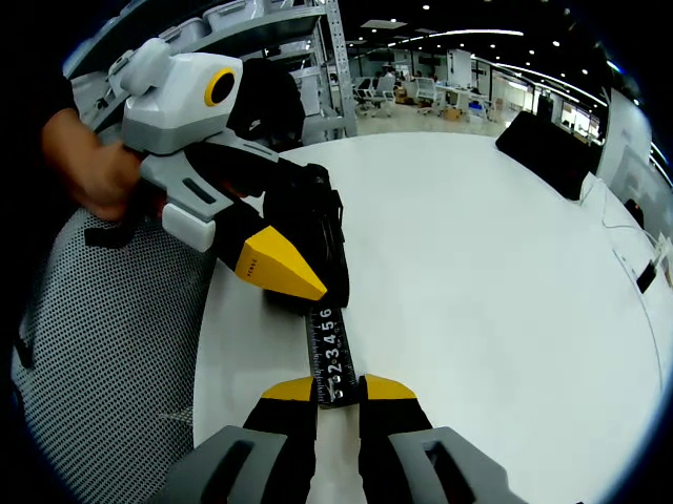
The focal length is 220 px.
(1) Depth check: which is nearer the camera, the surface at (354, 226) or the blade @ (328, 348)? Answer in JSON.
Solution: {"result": "blade @ (328, 348)"}
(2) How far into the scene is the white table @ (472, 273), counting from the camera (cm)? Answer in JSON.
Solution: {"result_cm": 16.6}
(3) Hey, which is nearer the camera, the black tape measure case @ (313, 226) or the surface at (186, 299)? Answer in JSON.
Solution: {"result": "black tape measure case @ (313, 226)"}
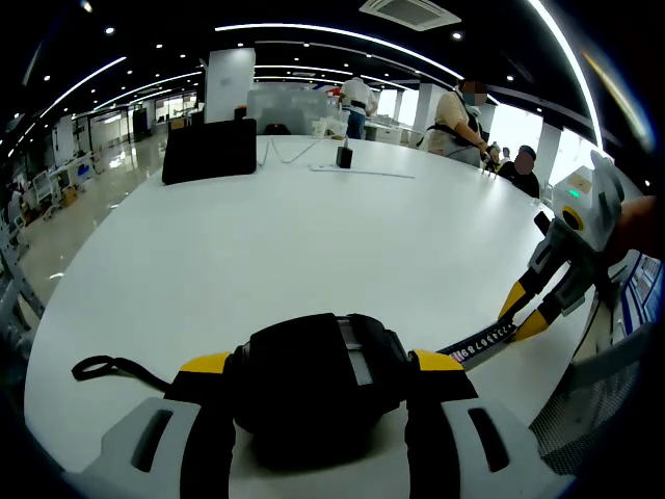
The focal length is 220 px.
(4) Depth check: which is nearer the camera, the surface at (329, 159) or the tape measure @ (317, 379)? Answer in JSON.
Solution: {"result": "tape measure @ (317, 379)"}
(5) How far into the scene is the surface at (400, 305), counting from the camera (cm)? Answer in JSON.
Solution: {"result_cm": 21.0}
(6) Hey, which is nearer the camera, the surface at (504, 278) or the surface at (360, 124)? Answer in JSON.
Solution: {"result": "surface at (504, 278)"}
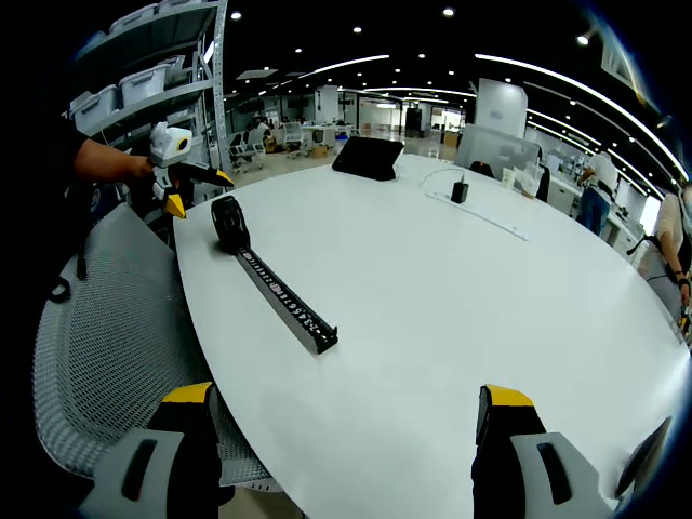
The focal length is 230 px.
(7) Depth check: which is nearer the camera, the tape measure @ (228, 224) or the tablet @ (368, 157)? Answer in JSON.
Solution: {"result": "tape measure"}
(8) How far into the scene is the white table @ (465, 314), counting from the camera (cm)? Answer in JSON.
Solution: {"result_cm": 23.6}
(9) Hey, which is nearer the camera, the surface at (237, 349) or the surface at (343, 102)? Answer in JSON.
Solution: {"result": "surface at (237, 349)"}
